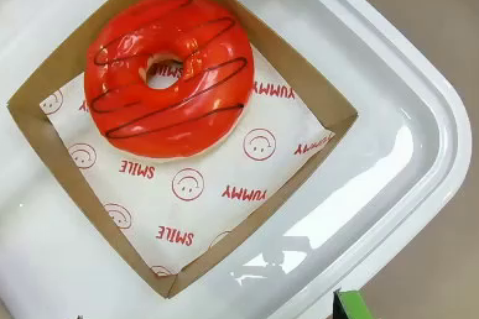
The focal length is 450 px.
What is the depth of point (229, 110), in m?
0.220
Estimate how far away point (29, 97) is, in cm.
25.3
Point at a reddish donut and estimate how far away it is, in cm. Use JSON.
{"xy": [178, 120], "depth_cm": 21.8}
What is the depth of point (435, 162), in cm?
20.8
